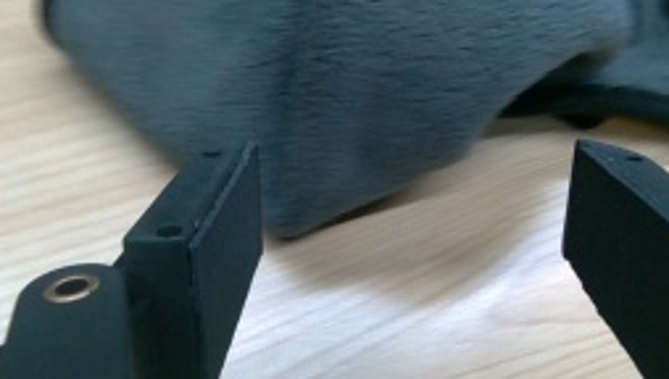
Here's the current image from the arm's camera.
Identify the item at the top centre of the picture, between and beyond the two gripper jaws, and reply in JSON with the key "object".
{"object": "dark grey cloth"}

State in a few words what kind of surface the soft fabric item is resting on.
A light wooden surface

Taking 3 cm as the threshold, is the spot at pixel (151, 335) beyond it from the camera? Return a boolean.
True

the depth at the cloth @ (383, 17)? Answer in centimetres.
13.4 cm.

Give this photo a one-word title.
Fabric

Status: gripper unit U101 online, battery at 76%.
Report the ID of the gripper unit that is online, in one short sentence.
The gripper unit that is online is U101.

